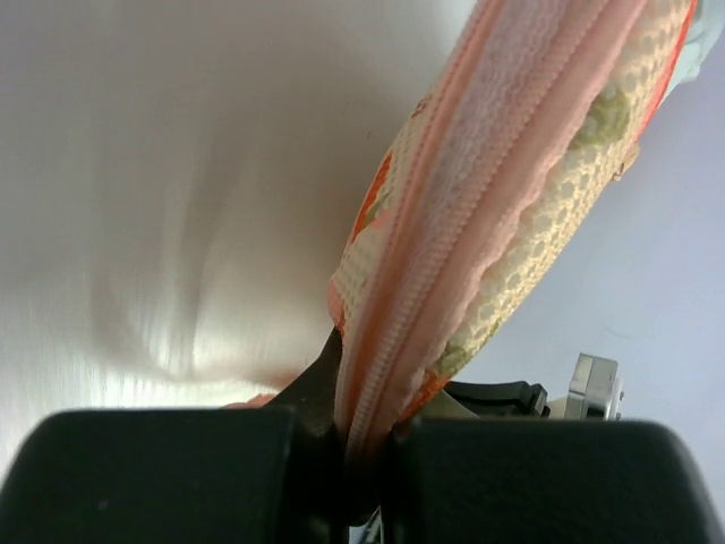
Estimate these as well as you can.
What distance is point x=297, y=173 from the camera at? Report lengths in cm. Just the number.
17.8
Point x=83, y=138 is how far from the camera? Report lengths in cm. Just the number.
10.2
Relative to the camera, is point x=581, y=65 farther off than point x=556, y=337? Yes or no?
no
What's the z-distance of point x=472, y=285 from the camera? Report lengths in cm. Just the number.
7.1
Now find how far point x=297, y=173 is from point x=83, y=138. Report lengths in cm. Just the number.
8.6
